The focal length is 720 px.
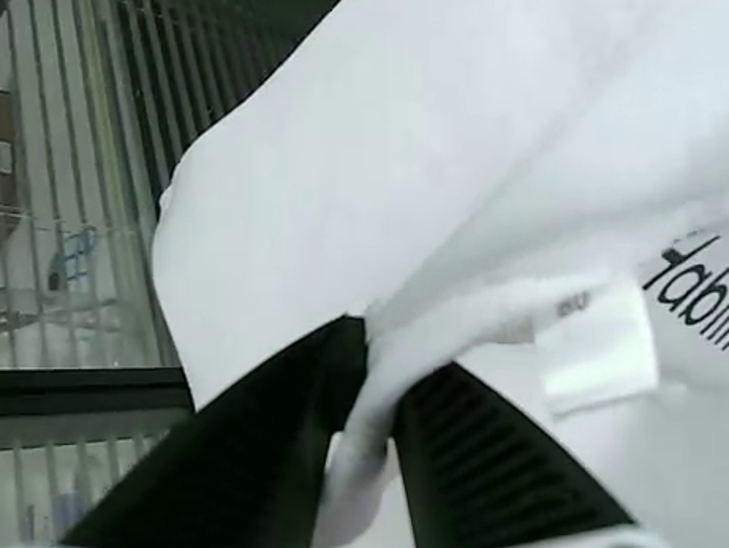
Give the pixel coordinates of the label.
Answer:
(598, 342)

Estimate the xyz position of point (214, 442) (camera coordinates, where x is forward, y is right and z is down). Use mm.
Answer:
(100, -20, 23)

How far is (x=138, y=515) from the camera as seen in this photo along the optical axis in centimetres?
8.7

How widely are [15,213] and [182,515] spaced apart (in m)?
0.654

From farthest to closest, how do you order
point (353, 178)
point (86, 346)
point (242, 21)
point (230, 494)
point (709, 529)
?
point (242, 21)
point (86, 346)
point (353, 178)
point (709, 529)
point (230, 494)

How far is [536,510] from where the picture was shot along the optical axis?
89 millimetres

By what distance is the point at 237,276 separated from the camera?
521 mm

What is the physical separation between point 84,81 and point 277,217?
12.47 inches

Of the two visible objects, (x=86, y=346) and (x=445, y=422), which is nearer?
(x=445, y=422)

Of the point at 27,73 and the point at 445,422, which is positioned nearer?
the point at 445,422

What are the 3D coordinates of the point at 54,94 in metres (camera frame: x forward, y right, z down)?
(0.702, -0.300, -0.174)

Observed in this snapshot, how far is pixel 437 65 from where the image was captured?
1.404 feet

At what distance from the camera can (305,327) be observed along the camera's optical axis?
0.476 metres

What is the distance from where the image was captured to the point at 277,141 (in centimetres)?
50.6

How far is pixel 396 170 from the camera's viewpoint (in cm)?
44.1

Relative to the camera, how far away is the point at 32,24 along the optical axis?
0.736 meters

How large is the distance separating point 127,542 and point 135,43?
709 mm
